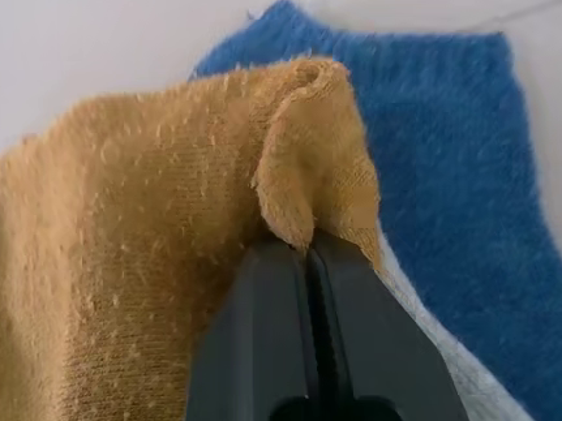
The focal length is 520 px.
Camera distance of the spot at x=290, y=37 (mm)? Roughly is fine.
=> roughly 153 mm
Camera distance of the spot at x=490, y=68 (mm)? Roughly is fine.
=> roughly 133 mm
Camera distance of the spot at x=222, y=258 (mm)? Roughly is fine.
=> roughly 93 mm
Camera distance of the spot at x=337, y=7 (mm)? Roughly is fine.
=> roughly 157 mm
